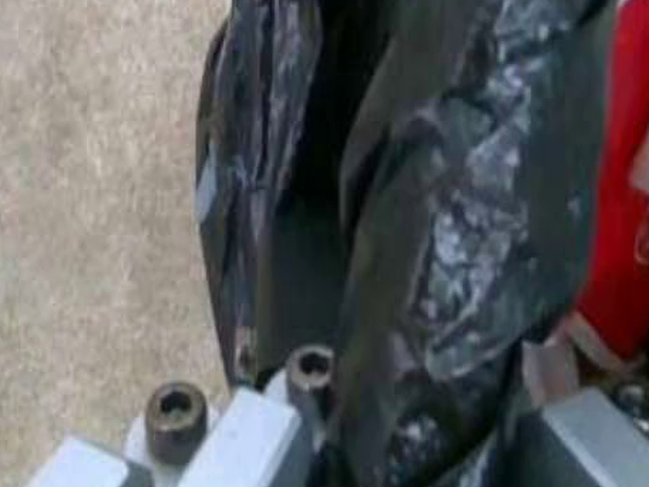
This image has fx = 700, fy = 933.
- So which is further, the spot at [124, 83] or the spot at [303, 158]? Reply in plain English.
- Measured from the camera, the farther of the spot at [124, 83] and the spot at [303, 158] is the spot at [124, 83].
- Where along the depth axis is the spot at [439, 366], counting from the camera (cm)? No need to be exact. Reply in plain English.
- From the viewpoint of this photo, the spot at [439, 366] is 8 centimeters away.
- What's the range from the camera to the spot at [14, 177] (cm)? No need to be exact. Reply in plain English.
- In camera coordinates, the spot at [14, 177] has a depth of 37 centimeters.
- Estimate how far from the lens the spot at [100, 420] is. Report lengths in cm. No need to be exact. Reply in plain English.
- From where the picture was taken, the spot at [100, 420] is about 39 centimeters away.
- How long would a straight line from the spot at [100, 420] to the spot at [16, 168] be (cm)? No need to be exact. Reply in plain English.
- The straight-line distance between the spot at [100, 420] and the spot at [16, 168] is 12 centimeters.
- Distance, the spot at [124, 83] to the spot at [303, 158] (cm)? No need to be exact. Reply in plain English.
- The straight-line distance between the spot at [124, 83] and the spot at [303, 158] is 32 centimeters.
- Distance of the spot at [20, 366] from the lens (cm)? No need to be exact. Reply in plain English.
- The camera's distance to the spot at [20, 366] comes out to 37 centimeters.
